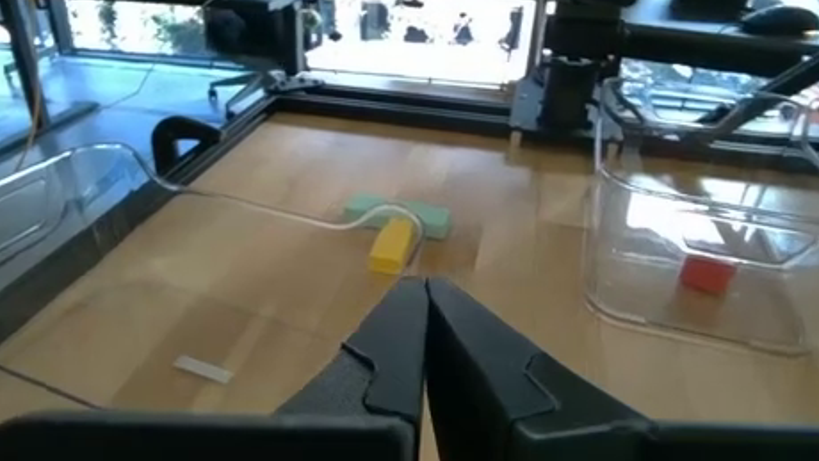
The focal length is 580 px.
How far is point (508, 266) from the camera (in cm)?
47.8
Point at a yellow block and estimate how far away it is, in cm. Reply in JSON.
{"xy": [389, 257], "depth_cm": 46.1}
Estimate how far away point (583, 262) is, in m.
0.485
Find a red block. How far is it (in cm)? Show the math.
Location: (705, 274)
Endpoints: (682, 266), (729, 282)
Span in the image = sqrt((729 - 682)^2 + (282 - 266)^2) = 50 px
Actual span: about 3.3 cm
Distance from the camera = focal length * actual span / span in the image = 580 * 3.3 / 50 = 38.3 cm
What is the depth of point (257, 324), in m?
0.405
